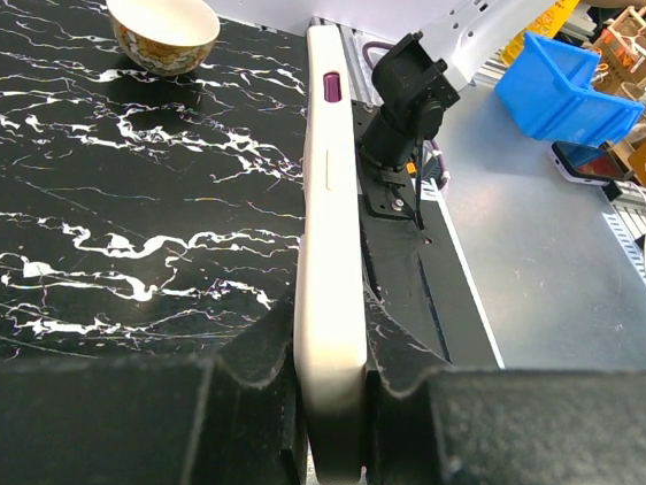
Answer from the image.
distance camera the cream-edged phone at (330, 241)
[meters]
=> Approximately 0.094m.
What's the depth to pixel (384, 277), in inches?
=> About 18.2in.
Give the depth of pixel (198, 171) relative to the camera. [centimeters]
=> The camera is 45.8cm from pixel (198, 171).
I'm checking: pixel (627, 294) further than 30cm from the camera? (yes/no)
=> Yes.
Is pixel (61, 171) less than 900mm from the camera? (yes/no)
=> Yes.
